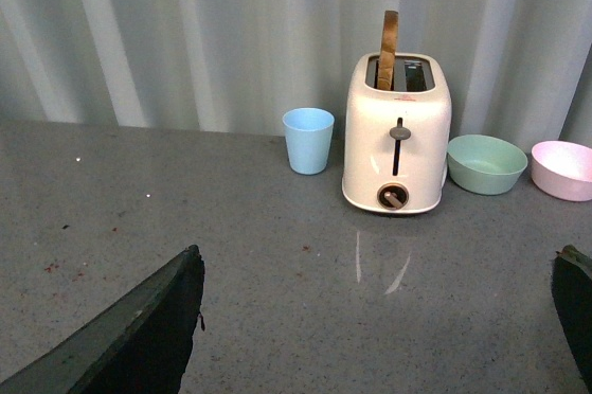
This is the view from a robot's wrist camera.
Query: how much further forward from the gripper tips to the toaster at pixel (396, 126)
No need to be exact. Tell me briefly.
Result: About 37 centimeters.
Query: Quick one: lateral offset from the jaws to the toaster at pixel (396, 126)? No need to be exact. Tell me briefly.
Result: 6 centimeters right, more or less.
